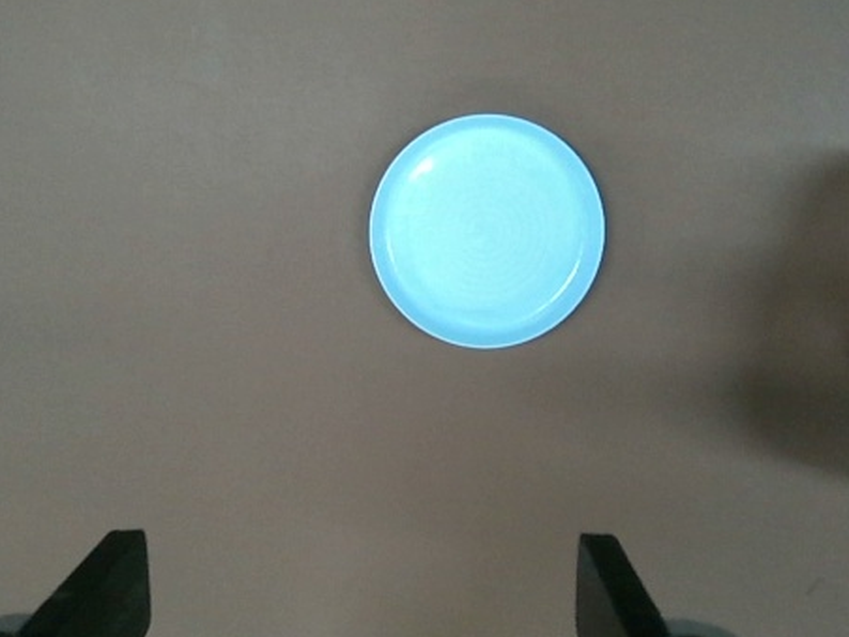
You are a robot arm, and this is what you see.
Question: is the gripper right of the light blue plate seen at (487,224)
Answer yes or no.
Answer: No

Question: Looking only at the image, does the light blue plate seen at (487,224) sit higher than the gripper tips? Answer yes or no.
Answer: Yes.

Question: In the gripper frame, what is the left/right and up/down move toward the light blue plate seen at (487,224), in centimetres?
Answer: 7.4 cm right; 8.5 cm up.

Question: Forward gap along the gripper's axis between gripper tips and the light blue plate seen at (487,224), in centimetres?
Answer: 43.4 cm forward.

